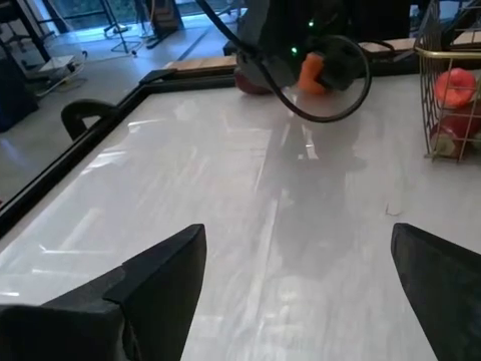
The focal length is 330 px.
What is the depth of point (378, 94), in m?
0.487
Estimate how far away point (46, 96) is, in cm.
326.8
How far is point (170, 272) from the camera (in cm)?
7.7
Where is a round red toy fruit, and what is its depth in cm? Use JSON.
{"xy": [460, 85], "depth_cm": 35.1}
